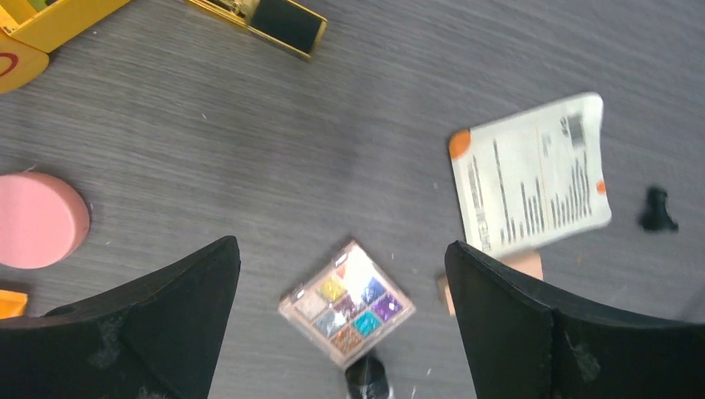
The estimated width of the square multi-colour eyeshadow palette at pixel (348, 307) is seven centimetres.
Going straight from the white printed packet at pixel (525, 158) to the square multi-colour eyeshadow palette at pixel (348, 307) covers sixteen centimetres.
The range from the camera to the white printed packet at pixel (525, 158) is twenty-five centimetres.
